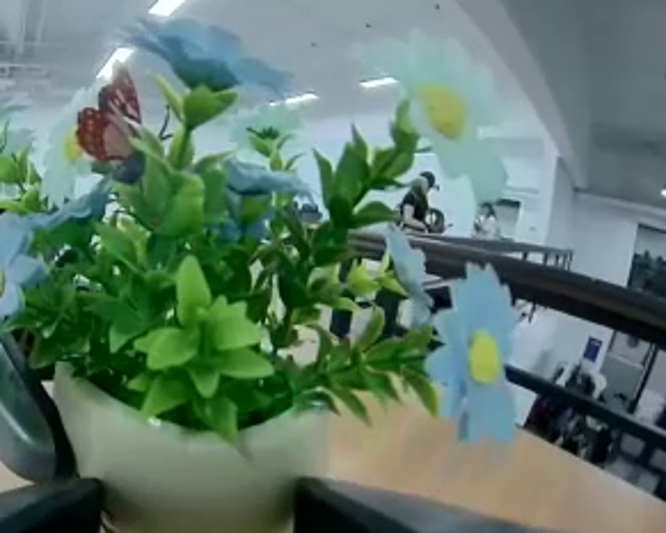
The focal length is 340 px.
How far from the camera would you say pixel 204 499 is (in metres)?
0.077

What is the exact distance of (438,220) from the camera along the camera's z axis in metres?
3.130

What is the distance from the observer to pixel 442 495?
0.410 meters

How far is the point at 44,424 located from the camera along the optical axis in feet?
0.281

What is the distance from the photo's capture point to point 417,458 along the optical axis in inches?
18.87
